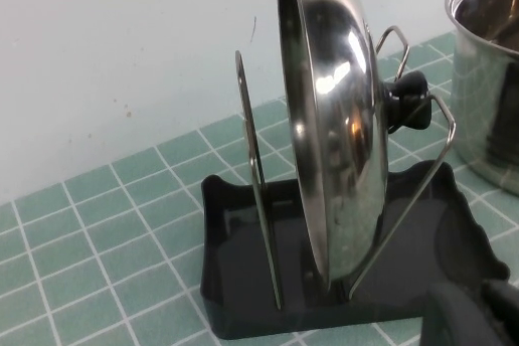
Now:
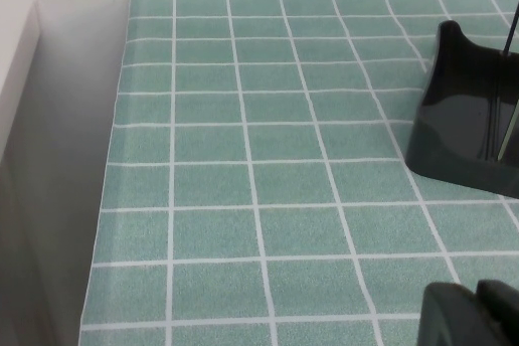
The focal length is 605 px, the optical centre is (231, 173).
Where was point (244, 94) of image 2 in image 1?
[54, 313]
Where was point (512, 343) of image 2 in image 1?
on the gripper
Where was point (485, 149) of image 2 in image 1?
[275, 282]
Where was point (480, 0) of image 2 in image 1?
[236, 125]
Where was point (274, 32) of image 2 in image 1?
[66, 228]
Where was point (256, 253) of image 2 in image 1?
out of view
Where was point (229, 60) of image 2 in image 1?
[31, 279]
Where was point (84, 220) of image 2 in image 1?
out of view
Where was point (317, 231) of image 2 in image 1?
out of view
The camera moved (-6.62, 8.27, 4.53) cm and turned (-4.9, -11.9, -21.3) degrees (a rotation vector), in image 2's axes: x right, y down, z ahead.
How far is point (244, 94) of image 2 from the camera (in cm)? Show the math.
Match in image 1: (54, 313)
Lens distortion: small
Without the rotation = (54, 313) rotated by (4.9, 11.9, 21.3) degrees = (156, 208)
Shift in y = 208 - 94 = 114 px
Pixels from centre = 208 - 173 = 35 px
Depth = (focal length × move down - pixels from centre × move ahead) / shift = (605 × 8.27 - 35 × 4.53) / 114 = (5003.35 - 158.55) / 114 = 4844.8 / 114 = 42.5 cm
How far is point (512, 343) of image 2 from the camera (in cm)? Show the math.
Match in image 1: it moves with the camera, so can't triangulate
Estimated depth ≈ 8.9 cm
